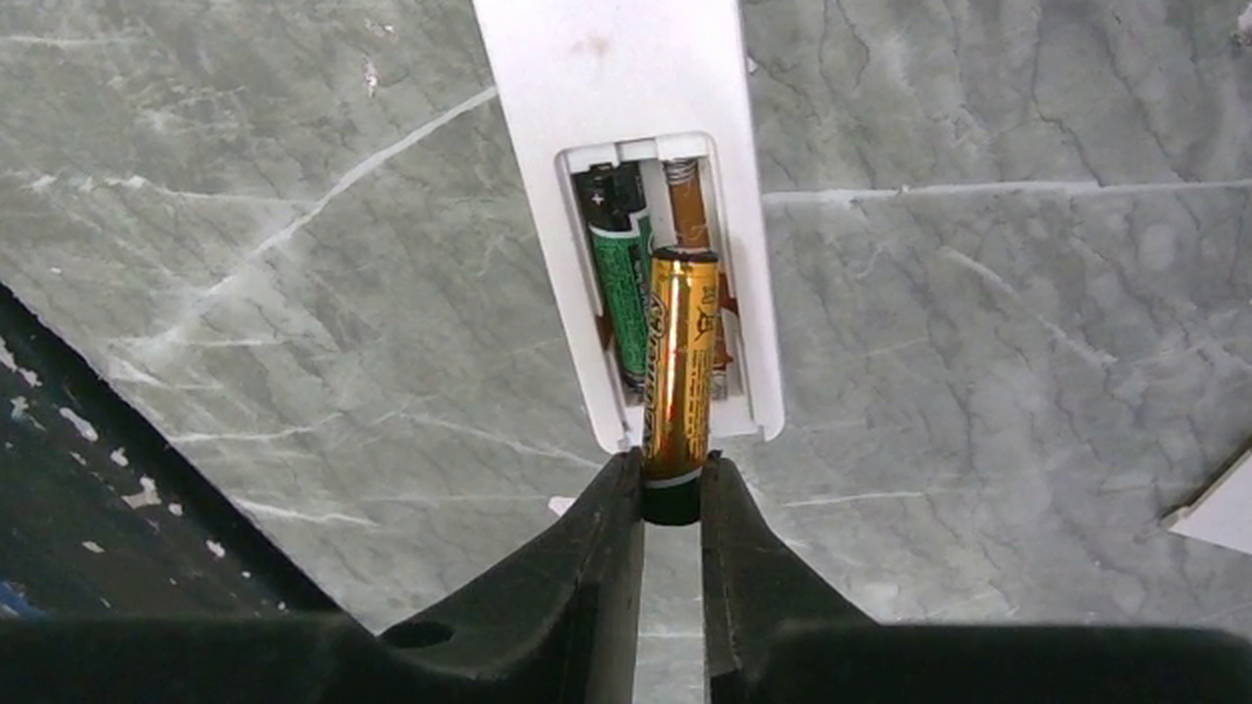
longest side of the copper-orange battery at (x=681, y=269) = 43mm
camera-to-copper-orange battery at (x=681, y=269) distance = 125mm
